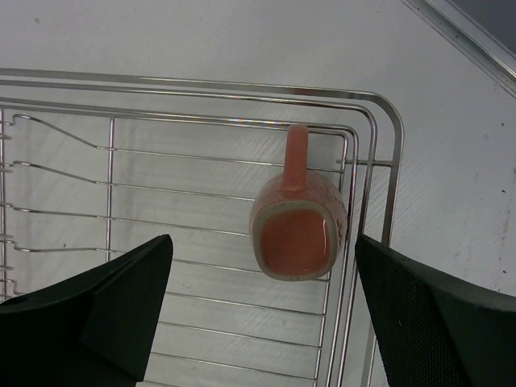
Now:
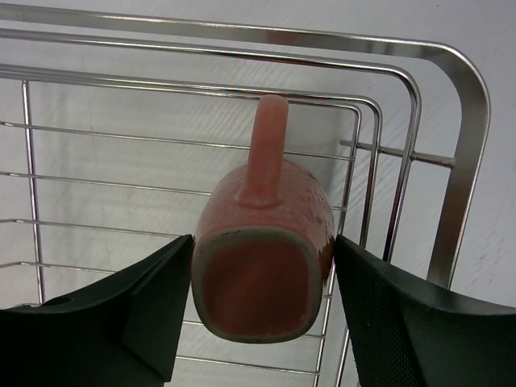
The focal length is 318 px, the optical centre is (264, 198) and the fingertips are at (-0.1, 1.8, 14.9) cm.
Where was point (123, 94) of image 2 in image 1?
[176, 127]
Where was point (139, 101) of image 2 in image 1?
[188, 132]
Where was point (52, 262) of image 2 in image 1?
[117, 249]
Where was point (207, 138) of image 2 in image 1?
[236, 157]
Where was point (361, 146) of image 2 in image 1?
[347, 160]
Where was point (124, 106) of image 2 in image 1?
[176, 134]
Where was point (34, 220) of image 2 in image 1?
[108, 216]
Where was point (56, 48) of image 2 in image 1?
[132, 96]
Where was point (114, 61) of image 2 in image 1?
[171, 104]
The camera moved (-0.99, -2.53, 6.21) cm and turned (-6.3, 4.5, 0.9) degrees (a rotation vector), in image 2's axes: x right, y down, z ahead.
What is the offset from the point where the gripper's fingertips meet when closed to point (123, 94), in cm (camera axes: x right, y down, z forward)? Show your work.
In image 1: (176, 127)
Lens distortion: small
Corrected for the turn = (176, 127) rotated by (6.3, -4.5, -0.9) degrees = (144, 88)
Parallax in x = 144 − 123 = 21 px
Pixels from centre = 144 − 264 = -120 px
Depth = (focal length × move right − pixels from centre × move ahead) / parallax = (318 × (-0.99) − (-120) × 6.21) / 21 = (-314.82 − (-745.2)) / 21 = 430.38 / 21 = 20.5 cm
Right of the camera = (x − centre x) × depth / focal length = (123 − 264) × 20.5 / 318 = -9.1 cm
Down from the camera = (y − centre y) × depth / focal length = (94 − 198) × 20.5 / 318 = -6.7 cm
From the fingertips = (right, down, depth) − fingertips = (-9.1, -6.7, 20.5) − (-0.1, 1.8, 14.9) = (-9.0, -8.5, 5.6) cm
Would closing now pinch that exact spot? no
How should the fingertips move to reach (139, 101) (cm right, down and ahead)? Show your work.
In image 1: (188, 132)
Lens distortion: small
Corrected for the turn = (188, 132) rotated by (6.3, -4.5, -0.9) degrees = (157, 94)
Parallax in x = 157 − 139 = 18 px
Pixels from centre = 157 − 264 = -107 px
Depth = (focal length × move right − pixels from centre × move ahead) / parallax = (318 × (-0.99) − (-107) × 6.21) / 18 = (-314.82 − (-664.47)) / 18 = 349.65 / 18 = 19.4 cm
Right of the camera = (x − centre x) × depth / focal length = (139 − 264) × 19.4 / 318 = -7.6 cm
Down from the camera = (y − centre y) × depth / focal length = (101 − 198) × 19.4 / 318 = -5.9 cm
From the fingertips = (right, down, depth) − fingertips = (-7.6, -5.9, 19.4) − (-0.1, 1.8, 14.9) = (-7.5, -7.7, 4.5) cm
Would closing now pinch that exact spot? no
